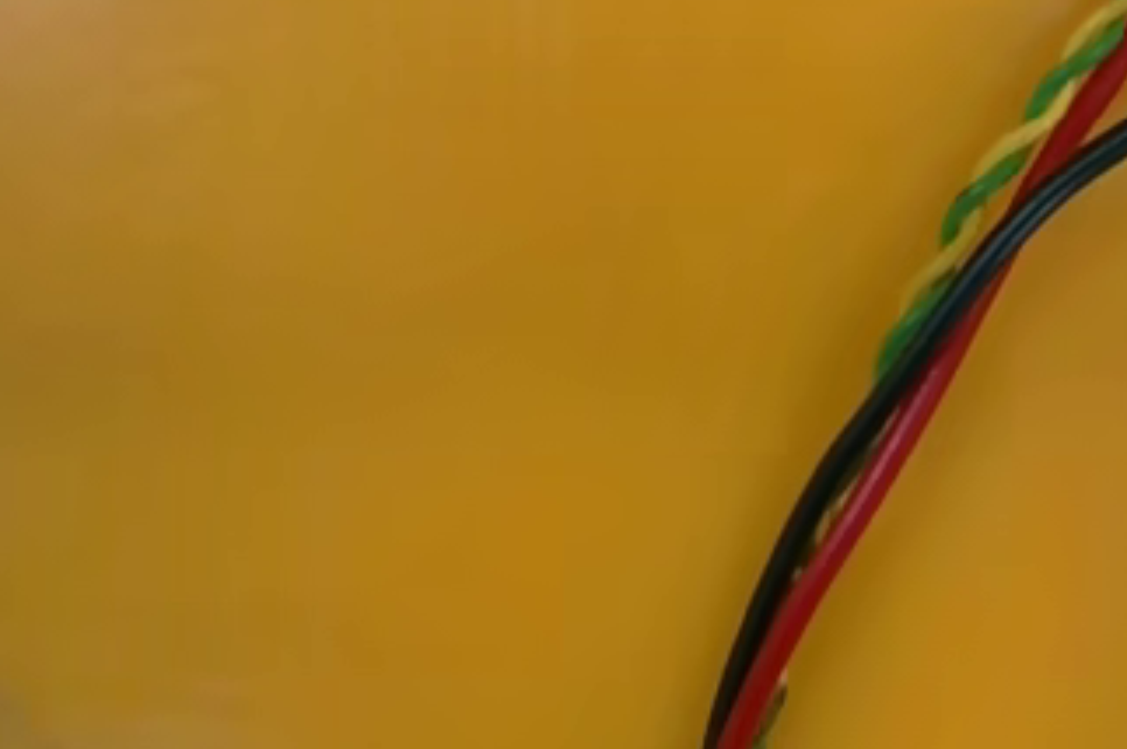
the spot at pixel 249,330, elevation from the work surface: 0.00 m.
